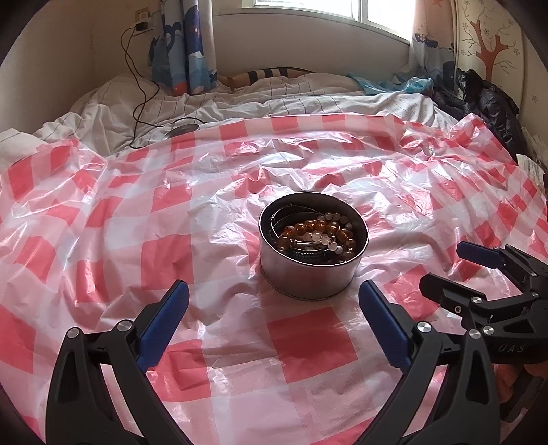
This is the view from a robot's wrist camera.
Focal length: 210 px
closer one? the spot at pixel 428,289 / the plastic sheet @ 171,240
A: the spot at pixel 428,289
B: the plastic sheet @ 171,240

A

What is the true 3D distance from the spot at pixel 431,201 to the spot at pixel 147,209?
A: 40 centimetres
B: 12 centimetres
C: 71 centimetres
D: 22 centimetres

A

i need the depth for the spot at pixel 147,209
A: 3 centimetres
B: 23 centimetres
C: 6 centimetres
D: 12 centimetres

B

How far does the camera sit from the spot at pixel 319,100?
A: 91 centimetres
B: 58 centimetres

B

